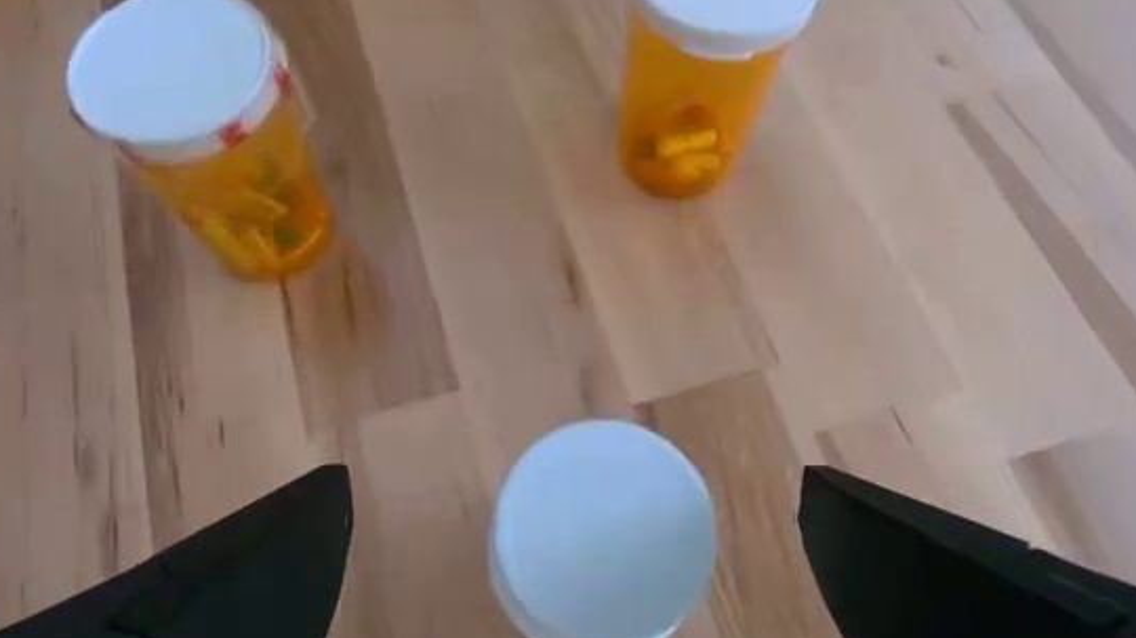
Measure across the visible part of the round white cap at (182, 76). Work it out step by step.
Physical size: about 4.6 cm
Edge pixels: (68, 76), (287, 76)
Size in the image = 287 - 68 = 219 px
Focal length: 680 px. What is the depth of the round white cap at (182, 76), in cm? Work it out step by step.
Distance = focal length * physical size / size in the image = 680 * 4.6 / 219 = 14.3 cm
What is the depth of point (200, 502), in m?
0.179
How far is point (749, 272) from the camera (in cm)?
20.2
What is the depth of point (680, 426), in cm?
18.5
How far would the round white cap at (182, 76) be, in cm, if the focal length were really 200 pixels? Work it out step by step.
Distance = focal length * physical size / size in the image = 200 * 4.6 / 219 = 4.2 cm
